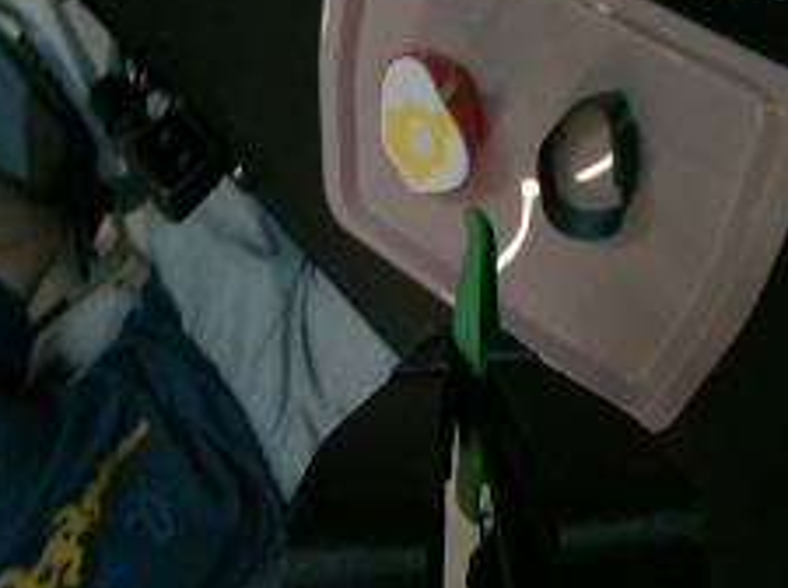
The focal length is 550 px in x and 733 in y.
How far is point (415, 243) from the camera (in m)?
0.336
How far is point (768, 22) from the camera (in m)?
0.197
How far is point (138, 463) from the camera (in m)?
0.618
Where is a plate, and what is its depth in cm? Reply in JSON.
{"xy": [730, 138], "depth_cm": 21.6}
